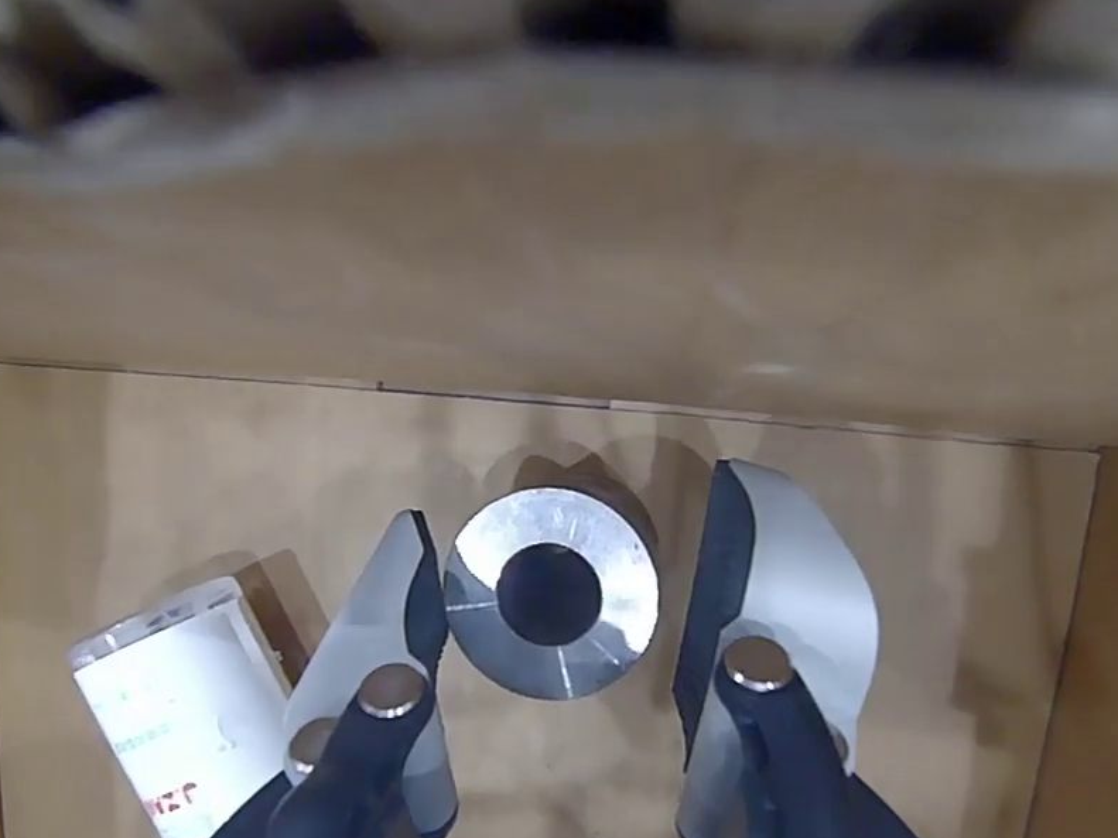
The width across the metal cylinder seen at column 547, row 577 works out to 0.035 m.
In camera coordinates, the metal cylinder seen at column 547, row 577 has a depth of 0.114 m.
